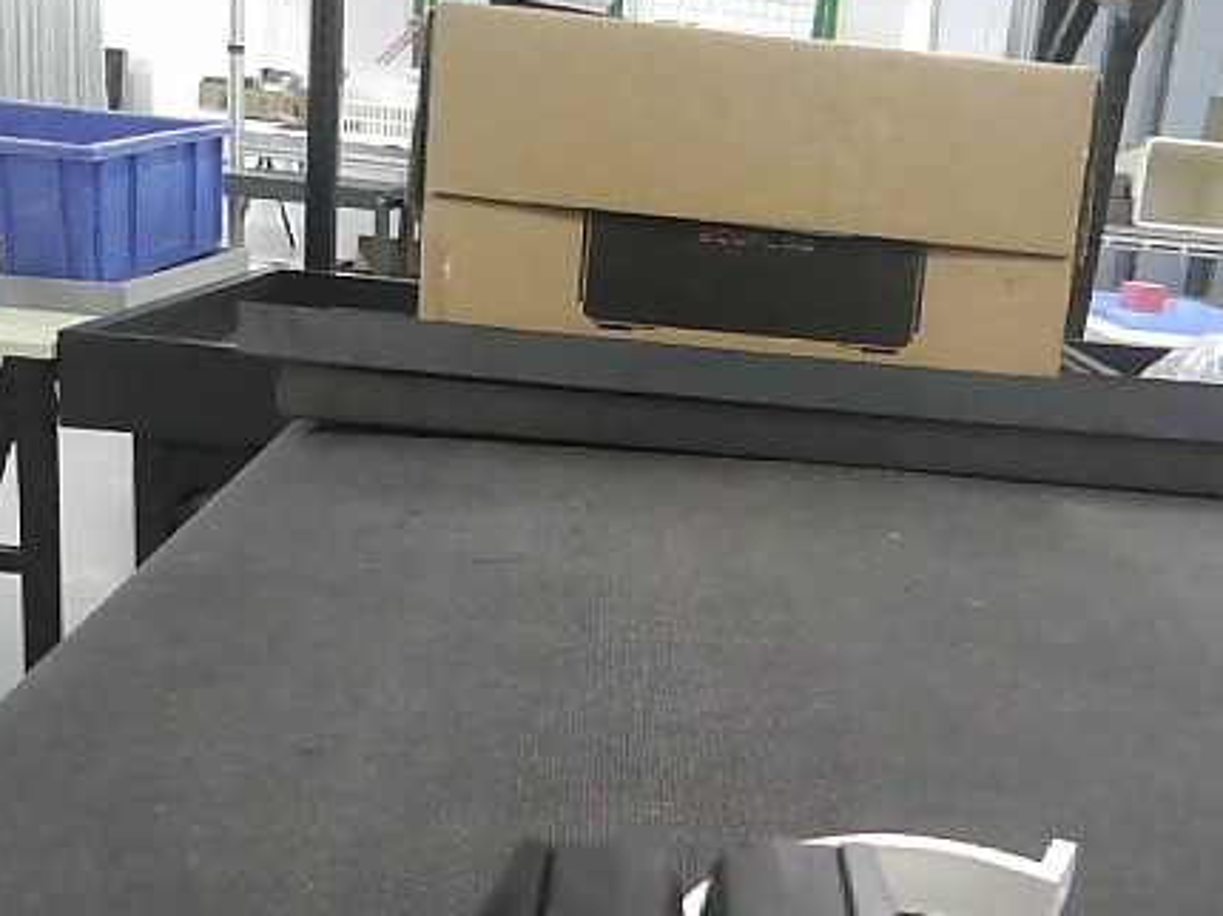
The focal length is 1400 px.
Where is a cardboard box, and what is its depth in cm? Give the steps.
Pixel: (658, 183)
Endpoints: (425, 159), (1073, 226)
Size in pixels = sqrt((1073 - 425)^2 + (226 - 159)^2) = 651 px
Actual size: about 44.4 cm
Distance = focal length * actual size / size in pixels = 1400 * 44.4 / 651 = 95.5 cm
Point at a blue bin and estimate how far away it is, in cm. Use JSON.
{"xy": [89, 192], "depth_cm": 141.2}
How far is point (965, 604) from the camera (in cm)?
71.6
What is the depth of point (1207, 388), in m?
0.979
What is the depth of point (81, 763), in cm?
48.0
